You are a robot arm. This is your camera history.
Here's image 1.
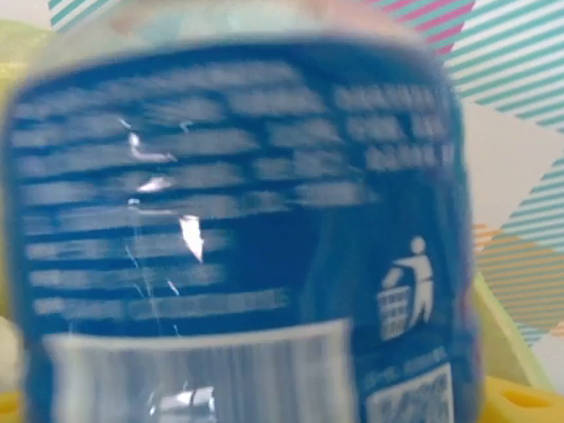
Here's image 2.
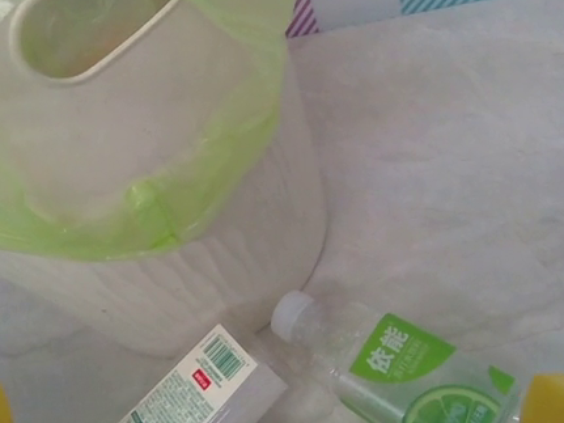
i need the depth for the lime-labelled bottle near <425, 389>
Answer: 26.1 cm.
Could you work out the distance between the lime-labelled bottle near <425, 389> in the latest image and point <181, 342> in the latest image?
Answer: 16.0 cm.
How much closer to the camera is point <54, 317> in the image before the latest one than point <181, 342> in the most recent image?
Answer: 27.6 cm.
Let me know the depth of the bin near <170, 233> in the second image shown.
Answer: 23.1 cm.
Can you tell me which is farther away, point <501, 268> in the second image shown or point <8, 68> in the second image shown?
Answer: Point <501, 268> in the second image shown.
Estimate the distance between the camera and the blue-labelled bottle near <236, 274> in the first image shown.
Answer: 5.9 cm.
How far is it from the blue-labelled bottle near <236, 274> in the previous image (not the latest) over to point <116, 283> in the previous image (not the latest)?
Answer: 1.5 cm.
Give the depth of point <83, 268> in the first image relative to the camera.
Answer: 6.3 cm.
